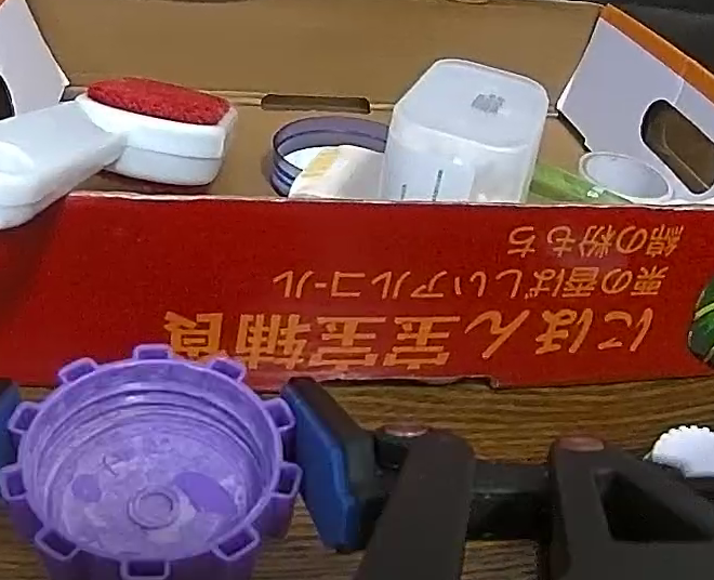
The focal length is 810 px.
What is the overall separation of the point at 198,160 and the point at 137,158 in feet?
0.063

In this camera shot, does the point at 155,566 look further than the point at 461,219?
No

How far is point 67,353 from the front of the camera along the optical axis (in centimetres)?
22.0

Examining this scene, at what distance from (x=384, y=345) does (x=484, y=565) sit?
2.77 inches

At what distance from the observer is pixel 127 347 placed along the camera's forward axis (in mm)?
221

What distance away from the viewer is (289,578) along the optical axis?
190mm

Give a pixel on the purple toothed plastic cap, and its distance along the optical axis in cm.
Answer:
(149, 489), 12.7 cm

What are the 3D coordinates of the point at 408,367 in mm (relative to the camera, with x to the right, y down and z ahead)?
(16, 23, 244)

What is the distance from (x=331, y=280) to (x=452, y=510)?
13.0 cm

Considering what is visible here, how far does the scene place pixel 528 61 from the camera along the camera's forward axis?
43.4cm

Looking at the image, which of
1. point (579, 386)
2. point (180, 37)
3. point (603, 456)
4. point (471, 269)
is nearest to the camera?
point (603, 456)

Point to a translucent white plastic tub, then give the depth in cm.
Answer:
[464, 136], 22.0 cm

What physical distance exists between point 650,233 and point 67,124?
0.172 metres

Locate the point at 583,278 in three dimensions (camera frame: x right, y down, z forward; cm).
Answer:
(6.8, -0.2, 23.3)

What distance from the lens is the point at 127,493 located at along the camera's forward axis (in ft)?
0.410

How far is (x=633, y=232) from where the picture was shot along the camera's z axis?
226mm

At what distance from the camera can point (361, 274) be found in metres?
0.217

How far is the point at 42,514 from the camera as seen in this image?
112mm

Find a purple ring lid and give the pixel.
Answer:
(315, 142)

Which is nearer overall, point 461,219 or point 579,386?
point 461,219
